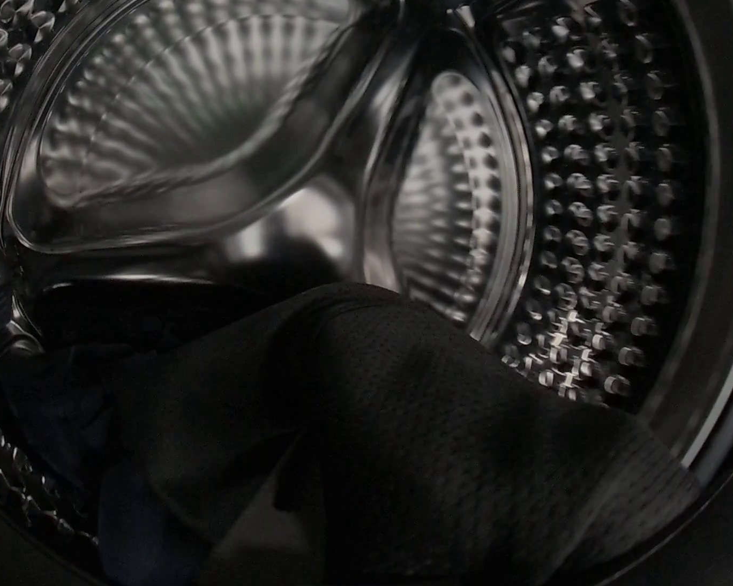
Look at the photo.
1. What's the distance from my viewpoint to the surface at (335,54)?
15.7 cm.
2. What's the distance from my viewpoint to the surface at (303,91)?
15.4 cm.
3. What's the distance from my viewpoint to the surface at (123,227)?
14.8 cm.
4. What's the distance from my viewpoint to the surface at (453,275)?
26.3 cm.
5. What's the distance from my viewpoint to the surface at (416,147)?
19.8 cm.
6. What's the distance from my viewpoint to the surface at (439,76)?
19.6 cm.
